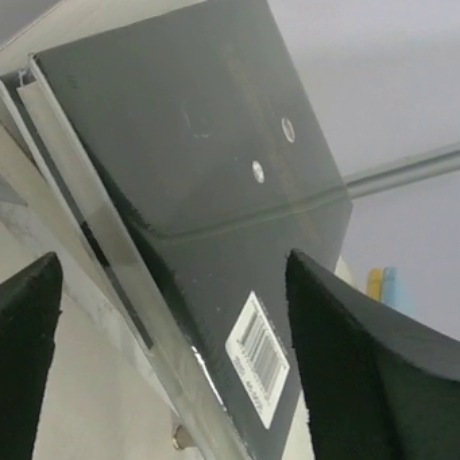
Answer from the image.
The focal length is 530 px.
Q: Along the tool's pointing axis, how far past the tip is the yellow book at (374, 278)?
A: 153 mm
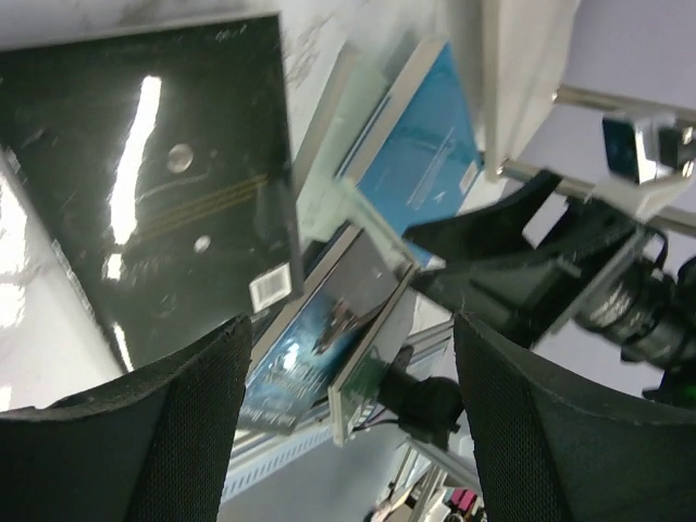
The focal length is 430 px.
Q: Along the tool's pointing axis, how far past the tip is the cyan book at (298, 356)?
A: 112 mm
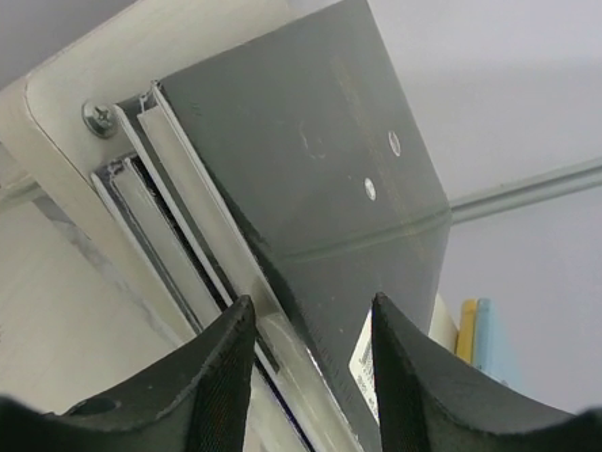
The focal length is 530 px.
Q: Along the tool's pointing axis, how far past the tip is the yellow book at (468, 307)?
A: 159 mm
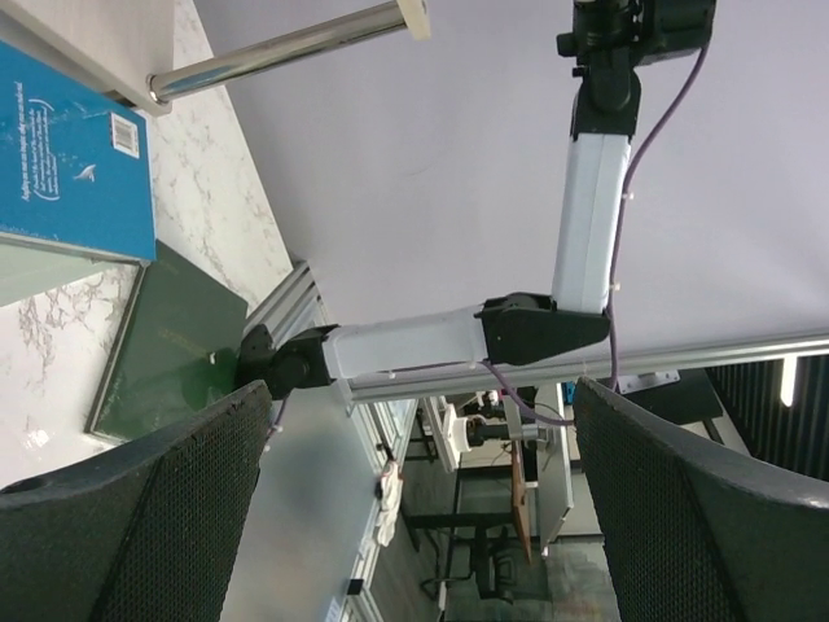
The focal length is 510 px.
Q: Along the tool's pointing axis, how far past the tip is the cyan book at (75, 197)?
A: 264 mm
